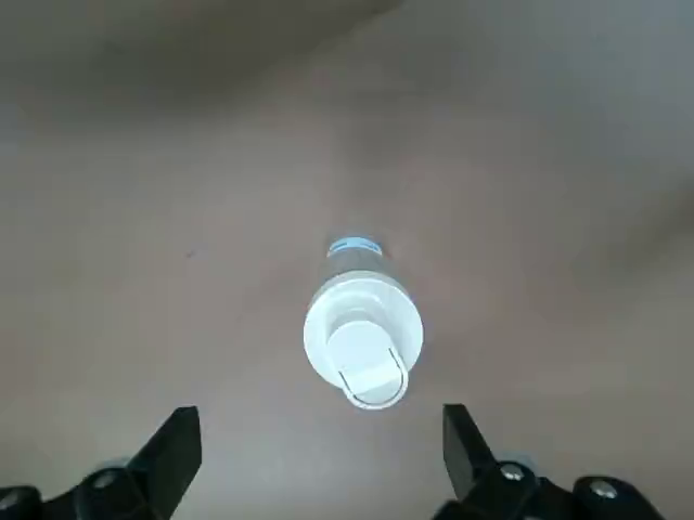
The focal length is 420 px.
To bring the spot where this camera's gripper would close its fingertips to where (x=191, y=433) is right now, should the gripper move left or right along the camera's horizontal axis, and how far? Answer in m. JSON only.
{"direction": "left", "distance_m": 0.042}

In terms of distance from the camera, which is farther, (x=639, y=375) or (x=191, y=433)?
(x=639, y=375)

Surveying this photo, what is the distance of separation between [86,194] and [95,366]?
183 millimetres

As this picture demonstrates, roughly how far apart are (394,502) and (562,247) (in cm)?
34.0

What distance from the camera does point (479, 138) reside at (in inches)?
16.01

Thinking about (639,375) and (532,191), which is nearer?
(532,191)

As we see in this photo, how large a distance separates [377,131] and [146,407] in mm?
382

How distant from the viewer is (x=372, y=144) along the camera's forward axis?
40.7 cm

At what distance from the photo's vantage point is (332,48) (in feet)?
1.281

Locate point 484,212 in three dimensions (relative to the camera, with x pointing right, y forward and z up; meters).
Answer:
(0.136, 0.420, 0.049)

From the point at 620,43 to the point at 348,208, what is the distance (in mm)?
299

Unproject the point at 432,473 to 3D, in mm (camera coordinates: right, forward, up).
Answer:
(95, 474, -241)

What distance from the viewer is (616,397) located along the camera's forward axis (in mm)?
458

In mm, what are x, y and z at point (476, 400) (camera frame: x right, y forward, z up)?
(140, 458, -152)

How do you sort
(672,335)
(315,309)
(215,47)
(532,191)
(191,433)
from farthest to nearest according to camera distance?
(672,335), (532,191), (215,47), (315,309), (191,433)

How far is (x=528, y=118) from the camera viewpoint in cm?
40.4

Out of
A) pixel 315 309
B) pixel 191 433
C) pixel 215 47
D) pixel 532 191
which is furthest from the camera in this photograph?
pixel 532 191

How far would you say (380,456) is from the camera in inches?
18.47

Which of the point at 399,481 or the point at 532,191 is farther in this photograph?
the point at 399,481

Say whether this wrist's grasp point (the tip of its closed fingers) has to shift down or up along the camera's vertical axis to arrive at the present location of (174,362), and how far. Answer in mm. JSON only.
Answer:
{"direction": "down", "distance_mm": 53}

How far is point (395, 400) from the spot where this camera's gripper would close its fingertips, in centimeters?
4.1

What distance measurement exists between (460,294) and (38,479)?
20.16 inches

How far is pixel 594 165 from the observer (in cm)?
41.2

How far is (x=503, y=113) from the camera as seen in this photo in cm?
40.3

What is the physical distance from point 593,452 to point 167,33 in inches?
24.55

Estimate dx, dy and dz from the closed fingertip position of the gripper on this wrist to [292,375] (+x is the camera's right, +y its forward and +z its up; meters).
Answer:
(-0.052, 0.294, -0.067)

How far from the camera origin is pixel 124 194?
1.356ft
